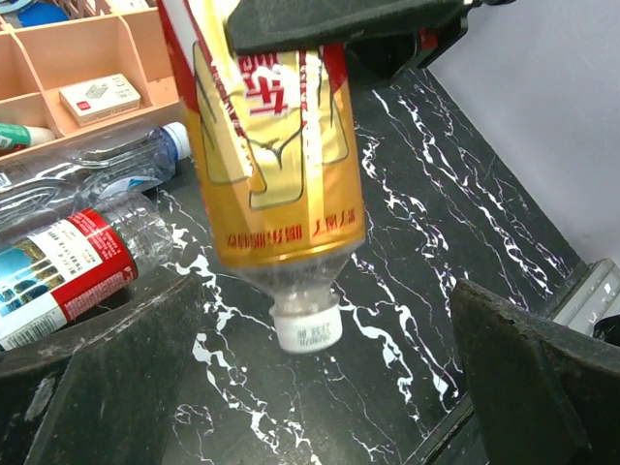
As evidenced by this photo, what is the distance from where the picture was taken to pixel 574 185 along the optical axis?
59.8cm

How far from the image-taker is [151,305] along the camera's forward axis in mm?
115

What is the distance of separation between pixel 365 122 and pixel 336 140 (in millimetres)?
421

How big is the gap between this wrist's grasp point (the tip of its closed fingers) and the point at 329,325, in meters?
0.017

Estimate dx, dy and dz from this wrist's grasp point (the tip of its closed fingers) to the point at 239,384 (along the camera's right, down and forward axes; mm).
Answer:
(-61, 101, 188)

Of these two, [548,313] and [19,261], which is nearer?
[19,261]

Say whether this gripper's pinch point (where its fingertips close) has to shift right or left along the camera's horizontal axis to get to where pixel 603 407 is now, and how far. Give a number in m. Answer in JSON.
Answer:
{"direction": "right", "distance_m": 0.040}

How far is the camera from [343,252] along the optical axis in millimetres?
153

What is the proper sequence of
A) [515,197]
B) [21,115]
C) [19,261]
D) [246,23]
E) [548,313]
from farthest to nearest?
[515,197] → [548,313] → [21,115] → [19,261] → [246,23]

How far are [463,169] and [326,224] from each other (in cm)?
49.3

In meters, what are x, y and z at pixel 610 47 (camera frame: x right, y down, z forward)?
(0.383, -0.235, 0.512)

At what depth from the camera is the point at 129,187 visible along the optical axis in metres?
0.356

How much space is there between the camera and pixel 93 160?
1.055ft

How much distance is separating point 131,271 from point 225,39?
0.709ft

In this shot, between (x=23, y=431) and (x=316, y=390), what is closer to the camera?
(x=23, y=431)

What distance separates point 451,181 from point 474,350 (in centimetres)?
47.4

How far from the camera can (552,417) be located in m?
0.076

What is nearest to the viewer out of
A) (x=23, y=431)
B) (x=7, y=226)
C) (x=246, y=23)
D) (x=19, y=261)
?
(x=23, y=431)

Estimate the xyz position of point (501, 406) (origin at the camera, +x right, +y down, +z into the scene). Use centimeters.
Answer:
(4.7, 4.3, 10.0)

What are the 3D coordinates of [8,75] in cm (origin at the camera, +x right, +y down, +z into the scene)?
(-22.6, -11.8, 32.3)

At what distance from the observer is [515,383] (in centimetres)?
9.2

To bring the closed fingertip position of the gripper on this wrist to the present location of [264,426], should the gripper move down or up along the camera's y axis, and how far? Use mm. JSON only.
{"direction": "down", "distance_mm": 133}

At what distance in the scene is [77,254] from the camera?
276mm

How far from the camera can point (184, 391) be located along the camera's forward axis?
31.9 cm

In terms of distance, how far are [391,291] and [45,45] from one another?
1.212 ft

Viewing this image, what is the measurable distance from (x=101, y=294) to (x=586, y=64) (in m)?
0.625

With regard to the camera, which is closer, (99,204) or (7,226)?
(7,226)
